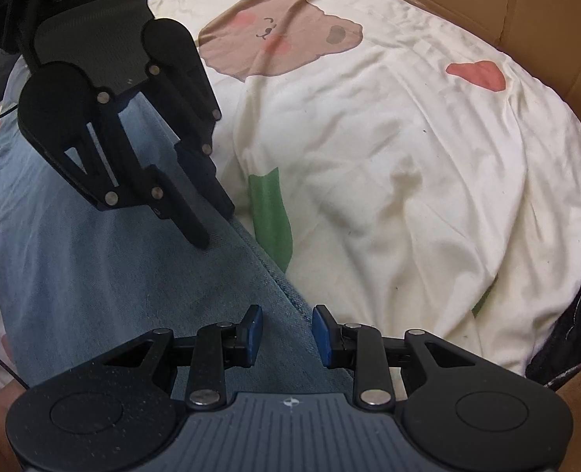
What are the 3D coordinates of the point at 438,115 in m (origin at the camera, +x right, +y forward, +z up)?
(0.127, 0.213, 0.105)

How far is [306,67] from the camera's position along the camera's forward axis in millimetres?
249

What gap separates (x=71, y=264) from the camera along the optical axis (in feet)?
0.649

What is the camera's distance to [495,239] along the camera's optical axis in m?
0.165

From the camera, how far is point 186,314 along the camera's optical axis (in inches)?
6.59

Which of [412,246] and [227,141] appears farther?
[227,141]

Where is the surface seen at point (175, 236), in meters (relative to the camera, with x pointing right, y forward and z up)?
(-0.080, 0.191, 0.000)

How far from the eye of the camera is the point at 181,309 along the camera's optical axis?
172 millimetres

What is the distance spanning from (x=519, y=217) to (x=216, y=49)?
34.9 cm

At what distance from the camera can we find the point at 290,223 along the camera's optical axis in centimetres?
19.2

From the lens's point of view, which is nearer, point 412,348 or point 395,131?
point 412,348

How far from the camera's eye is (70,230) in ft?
0.686

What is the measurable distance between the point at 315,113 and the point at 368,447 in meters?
0.231

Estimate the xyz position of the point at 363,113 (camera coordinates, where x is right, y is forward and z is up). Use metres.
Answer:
(0.060, 0.221, 0.102)

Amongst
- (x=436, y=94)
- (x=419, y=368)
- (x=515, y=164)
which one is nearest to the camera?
(x=419, y=368)

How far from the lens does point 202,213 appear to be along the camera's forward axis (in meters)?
0.191

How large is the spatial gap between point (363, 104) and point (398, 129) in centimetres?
3.8

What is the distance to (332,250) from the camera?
18.1 centimetres

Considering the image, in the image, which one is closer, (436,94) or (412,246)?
(412,246)

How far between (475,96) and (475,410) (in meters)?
0.282

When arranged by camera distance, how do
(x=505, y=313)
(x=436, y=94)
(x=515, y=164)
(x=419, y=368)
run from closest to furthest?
(x=419, y=368) → (x=505, y=313) → (x=515, y=164) → (x=436, y=94)

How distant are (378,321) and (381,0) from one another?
0.406 m

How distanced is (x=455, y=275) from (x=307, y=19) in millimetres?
323
